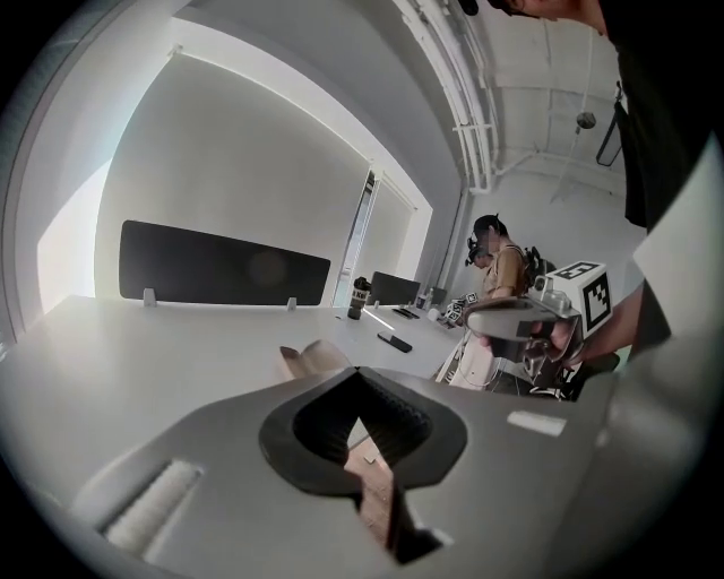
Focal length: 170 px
camera to the surface at 399,271 distance pls
Tell me briefly.
About 1829 mm.

Is the surface at 227,285 nearer the camera than the surface at 337,187, or is it the reverse? Answer in a sentence.
The surface at 227,285 is nearer the lens.

In this picture, how far from the camera is the surface at 444,405? Tell me briefly.
Depth: 53 mm.

Estimate the distance between the camera and the surface at 200,271. Tell me briefly.
429 mm or so.

